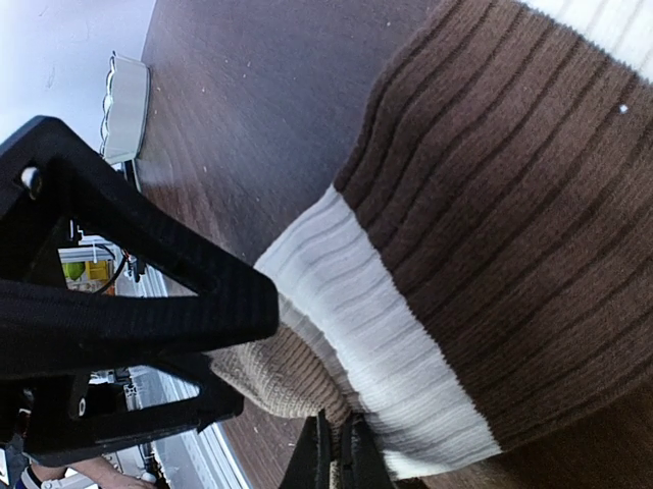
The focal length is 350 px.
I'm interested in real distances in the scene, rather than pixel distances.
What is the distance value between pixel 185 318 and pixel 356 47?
8.0 centimetres

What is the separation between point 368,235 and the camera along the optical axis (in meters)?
0.084

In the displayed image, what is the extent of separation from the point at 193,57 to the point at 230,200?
12.1cm

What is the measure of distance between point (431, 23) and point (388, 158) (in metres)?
0.033

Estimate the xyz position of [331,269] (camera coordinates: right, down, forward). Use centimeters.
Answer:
(0.0, 0.7, 9.0)

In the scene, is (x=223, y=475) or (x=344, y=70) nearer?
(x=344, y=70)

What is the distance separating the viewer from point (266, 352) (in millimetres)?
98

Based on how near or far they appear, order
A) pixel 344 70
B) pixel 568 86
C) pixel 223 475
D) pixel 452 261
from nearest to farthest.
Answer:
1. pixel 568 86
2. pixel 452 261
3. pixel 344 70
4. pixel 223 475

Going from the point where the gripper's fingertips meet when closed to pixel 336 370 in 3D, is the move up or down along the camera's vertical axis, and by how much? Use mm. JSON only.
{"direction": "up", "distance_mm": 20}

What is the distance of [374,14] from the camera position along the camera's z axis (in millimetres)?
78

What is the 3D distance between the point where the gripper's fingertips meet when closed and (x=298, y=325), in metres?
0.033

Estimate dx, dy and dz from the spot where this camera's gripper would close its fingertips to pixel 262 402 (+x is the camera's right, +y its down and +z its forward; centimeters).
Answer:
(-2.3, -0.6, 0.4)

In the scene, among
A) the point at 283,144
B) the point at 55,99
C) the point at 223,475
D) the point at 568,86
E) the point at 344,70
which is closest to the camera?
the point at 568,86

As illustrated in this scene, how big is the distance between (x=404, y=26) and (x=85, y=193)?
87 millimetres

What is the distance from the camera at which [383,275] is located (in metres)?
0.081

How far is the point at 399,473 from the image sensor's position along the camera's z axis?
0.075 m

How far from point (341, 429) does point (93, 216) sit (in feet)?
0.276

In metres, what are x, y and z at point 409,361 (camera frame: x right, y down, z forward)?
(0.018, 0.027, 0.074)

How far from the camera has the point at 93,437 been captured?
0.075m

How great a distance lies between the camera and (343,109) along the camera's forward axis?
90mm

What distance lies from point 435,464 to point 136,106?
0.381 meters

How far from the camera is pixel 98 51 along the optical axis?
0.381 meters

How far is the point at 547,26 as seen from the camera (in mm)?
46

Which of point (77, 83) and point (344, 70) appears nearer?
point (344, 70)

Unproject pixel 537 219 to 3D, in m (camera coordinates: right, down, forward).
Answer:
(0.035, -0.004, 0.053)

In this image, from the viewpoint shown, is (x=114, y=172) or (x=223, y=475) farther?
(x=223, y=475)

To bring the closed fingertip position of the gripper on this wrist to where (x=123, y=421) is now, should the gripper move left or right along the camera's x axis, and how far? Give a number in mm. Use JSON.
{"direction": "left", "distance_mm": 66}
